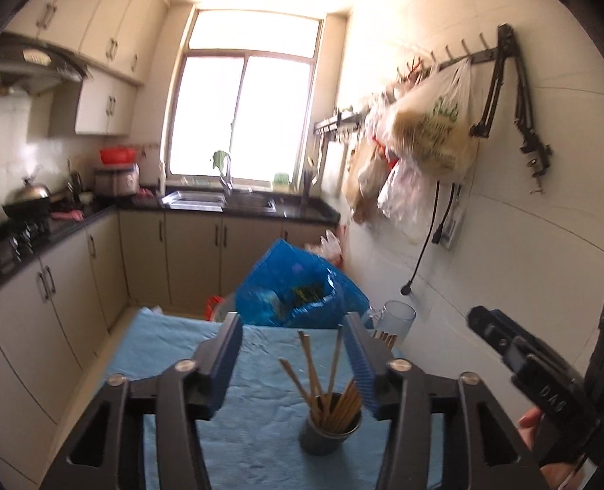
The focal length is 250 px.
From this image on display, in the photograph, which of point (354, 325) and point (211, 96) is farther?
point (211, 96)

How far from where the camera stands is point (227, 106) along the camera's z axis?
67.39 inches

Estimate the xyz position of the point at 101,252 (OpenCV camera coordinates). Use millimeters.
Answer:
(-1162, 29, 1074)

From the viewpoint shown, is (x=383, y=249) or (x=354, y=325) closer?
(x=354, y=325)

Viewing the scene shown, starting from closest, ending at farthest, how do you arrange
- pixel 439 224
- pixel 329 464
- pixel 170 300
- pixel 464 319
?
pixel 329 464, pixel 464 319, pixel 439 224, pixel 170 300

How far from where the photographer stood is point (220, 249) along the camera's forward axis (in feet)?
4.766

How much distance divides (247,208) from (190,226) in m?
0.372

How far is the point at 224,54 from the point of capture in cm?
151.5

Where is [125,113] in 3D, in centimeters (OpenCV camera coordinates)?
(-135.8, -105.3, 134.1)

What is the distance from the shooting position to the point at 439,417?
36.9 centimetres

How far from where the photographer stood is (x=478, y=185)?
1.605ft

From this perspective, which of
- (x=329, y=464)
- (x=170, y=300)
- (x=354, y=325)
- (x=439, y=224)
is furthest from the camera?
(x=170, y=300)

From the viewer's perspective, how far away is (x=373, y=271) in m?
1.027

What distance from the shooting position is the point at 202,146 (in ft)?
5.912

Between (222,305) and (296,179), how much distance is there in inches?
53.65

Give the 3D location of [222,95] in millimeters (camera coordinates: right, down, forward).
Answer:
(-639, -1243, 1665)

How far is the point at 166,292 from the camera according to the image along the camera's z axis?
150.0cm

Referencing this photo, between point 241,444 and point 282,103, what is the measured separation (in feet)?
6.864

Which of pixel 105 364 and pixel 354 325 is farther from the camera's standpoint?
pixel 105 364

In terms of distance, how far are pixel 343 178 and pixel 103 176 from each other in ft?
4.972

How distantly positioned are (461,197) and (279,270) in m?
0.622

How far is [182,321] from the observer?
1.785ft

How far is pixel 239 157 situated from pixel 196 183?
41.0 cm
